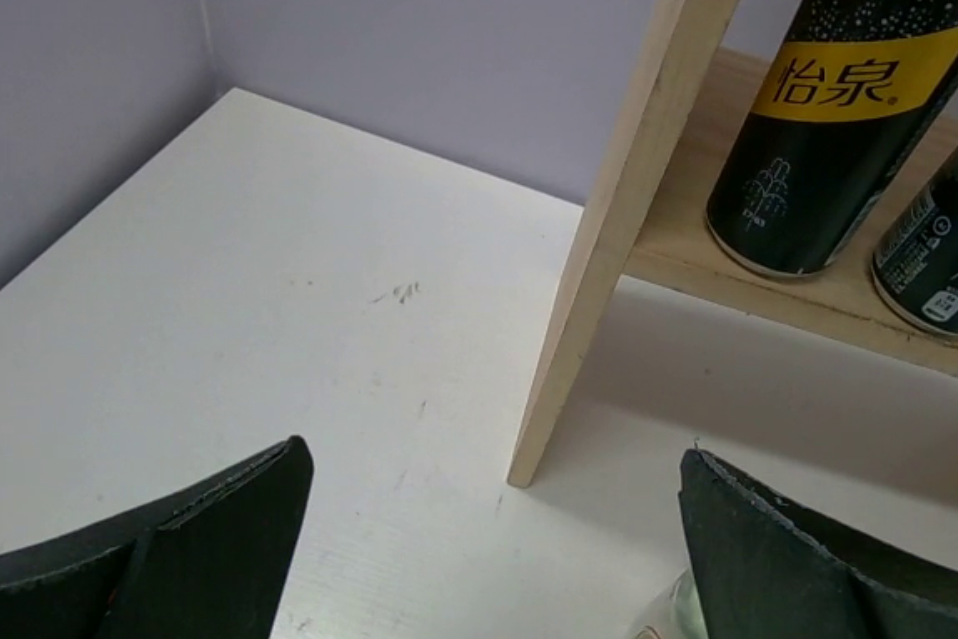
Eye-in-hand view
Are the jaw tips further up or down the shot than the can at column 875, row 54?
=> Down.
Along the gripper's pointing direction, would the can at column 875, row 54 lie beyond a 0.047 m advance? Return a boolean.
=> True
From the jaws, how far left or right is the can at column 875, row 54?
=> Right: 0.108 m.
